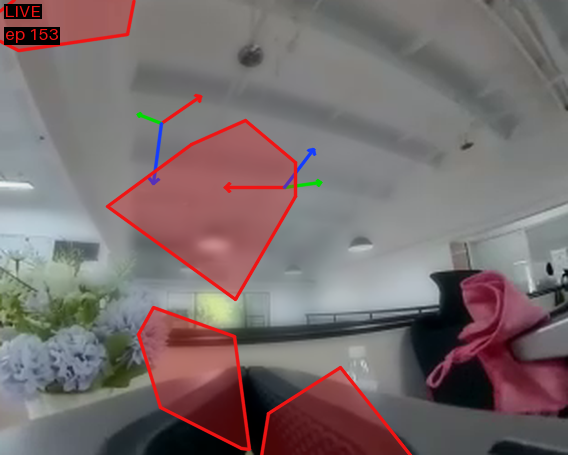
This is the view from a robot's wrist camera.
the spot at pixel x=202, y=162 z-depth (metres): 4.10
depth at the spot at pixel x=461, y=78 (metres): 3.01
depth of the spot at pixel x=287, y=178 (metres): 4.74
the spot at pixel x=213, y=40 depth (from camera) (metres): 2.38
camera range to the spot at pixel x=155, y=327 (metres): 0.19
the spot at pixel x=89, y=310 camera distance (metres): 0.17
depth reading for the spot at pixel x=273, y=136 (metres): 3.88
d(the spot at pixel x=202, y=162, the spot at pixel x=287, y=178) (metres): 1.49
